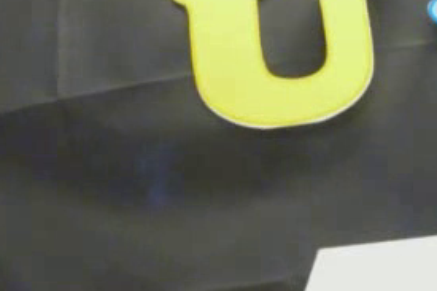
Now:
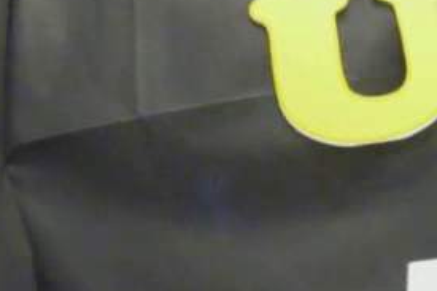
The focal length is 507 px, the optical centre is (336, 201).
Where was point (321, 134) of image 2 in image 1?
[238, 116]
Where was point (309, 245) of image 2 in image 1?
[223, 229]
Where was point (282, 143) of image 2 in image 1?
[199, 125]
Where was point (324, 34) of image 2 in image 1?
[245, 15]
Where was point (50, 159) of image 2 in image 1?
out of view
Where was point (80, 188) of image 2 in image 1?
[2, 171]
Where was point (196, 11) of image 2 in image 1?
out of view
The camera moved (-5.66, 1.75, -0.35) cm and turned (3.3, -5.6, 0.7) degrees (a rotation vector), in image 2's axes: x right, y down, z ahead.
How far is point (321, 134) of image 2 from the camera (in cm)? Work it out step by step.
In image 1: (238, 116)
Lens distortion: too large to triangulate
Depth by eye ≈ 81.0 cm
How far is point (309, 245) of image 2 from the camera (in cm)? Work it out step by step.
In image 1: (223, 229)
Lens distortion: too large to triangulate
Depth by eye ≈ 80.5 cm
